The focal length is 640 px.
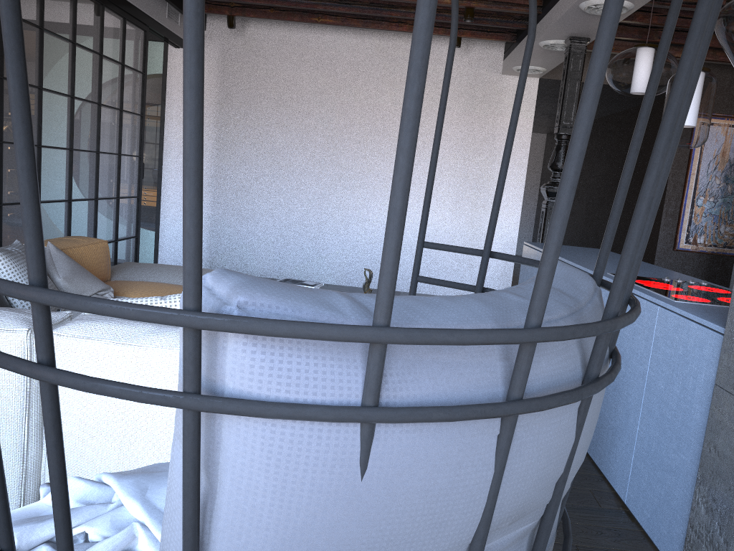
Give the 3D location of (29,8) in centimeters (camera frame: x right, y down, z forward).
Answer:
(-211, -169, 397)

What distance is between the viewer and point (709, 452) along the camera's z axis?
193 centimetres

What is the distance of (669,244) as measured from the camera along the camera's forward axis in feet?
22.6

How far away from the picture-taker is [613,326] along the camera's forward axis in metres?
0.51

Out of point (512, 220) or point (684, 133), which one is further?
point (512, 220)

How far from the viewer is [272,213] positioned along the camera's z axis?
23.0ft

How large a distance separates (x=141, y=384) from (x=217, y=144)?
543 cm

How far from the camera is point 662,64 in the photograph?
2.41 feet

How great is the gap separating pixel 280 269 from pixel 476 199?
2.29 metres

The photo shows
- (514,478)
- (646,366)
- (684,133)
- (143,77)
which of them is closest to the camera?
(514,478)

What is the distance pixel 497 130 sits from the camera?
679 centimetres

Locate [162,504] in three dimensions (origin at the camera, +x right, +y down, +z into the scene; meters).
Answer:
(-0.24, 0.27, 0.75)

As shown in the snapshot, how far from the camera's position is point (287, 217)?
23.0ft

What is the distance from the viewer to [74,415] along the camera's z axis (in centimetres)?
189

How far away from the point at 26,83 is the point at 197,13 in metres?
0.14

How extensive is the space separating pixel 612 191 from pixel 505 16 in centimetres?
378

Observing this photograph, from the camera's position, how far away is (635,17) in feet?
16.3

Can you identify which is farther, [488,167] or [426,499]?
[488,167]

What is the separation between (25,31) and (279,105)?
3.12m

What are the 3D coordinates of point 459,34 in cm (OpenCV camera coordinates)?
(87, -232, 603)

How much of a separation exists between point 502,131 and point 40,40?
444 centimetres

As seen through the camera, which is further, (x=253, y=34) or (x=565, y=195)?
(x=253, y=34)

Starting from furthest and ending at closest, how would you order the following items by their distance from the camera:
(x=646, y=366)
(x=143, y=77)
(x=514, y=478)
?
1. (x=143, y=77)
2. (x=646, y=366)
3. (x=514, y=478)
